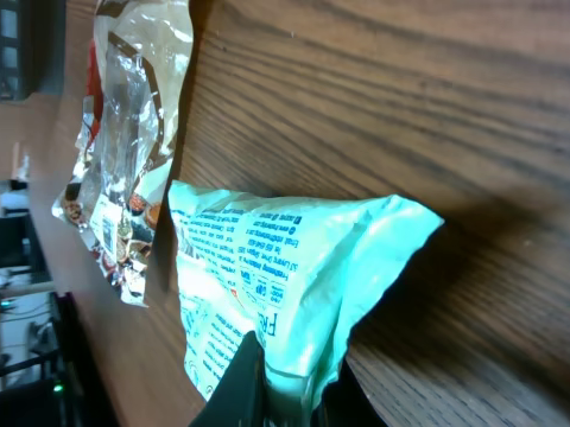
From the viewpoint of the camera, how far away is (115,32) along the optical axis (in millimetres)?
207

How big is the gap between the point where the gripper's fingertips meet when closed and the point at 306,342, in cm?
2.1

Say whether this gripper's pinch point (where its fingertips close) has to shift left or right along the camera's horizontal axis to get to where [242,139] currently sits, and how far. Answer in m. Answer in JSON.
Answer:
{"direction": "left", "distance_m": 0.022}

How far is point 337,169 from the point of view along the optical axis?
0.130m

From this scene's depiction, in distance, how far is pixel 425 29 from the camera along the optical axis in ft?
0.335

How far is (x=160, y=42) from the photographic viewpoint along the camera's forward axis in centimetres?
19.7

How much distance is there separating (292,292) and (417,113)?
0.203 feet

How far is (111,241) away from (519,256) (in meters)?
0.227

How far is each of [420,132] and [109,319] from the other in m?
0.348

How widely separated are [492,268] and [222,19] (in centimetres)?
16.0

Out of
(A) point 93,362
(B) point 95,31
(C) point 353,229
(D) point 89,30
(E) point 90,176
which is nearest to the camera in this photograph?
(C) point 353,229

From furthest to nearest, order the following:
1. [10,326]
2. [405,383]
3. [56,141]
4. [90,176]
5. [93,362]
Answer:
[10,326] → [56,141] → [93,362] → [90,176] → [405,383]

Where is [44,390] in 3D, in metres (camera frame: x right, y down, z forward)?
(-0.229, 0.170, 0.373)

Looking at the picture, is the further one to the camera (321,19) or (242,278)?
(321,19)

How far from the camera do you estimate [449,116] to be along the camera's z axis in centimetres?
9.8

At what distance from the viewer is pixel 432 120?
0.102 meters

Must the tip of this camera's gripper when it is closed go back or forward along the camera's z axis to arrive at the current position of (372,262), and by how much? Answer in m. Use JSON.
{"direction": "back", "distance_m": 0.017}

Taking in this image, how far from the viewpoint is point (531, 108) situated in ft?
0.273

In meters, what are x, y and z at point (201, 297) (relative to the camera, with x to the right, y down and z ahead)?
(-0.027, 0.028, 0.128)

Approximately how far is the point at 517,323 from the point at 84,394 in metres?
0.415

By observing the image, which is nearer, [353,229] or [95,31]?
[353,229]

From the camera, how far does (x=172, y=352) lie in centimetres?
25.0

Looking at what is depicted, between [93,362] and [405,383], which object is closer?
[405,383]

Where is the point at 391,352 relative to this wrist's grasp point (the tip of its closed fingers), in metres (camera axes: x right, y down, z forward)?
(0.030, 0.008, 0.022)

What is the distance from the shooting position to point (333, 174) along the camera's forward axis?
132 mm

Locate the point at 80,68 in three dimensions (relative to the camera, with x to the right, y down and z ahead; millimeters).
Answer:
(-210, -149, 399)

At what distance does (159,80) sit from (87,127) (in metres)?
0.085
